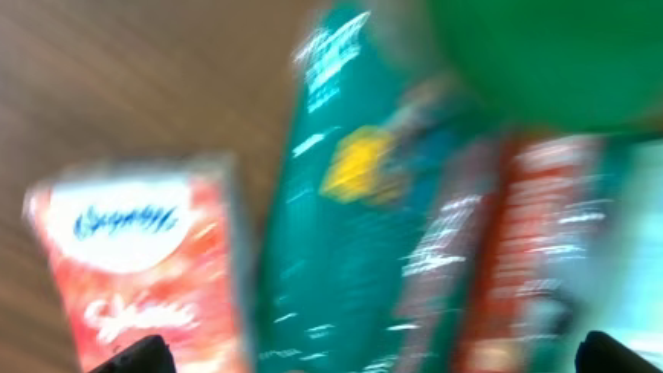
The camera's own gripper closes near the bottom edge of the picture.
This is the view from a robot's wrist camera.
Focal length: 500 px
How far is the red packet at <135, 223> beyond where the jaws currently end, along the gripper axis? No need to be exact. It's 5 centimeters.
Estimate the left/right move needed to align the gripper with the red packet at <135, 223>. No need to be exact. Estimate: 7 centimeters to the left.
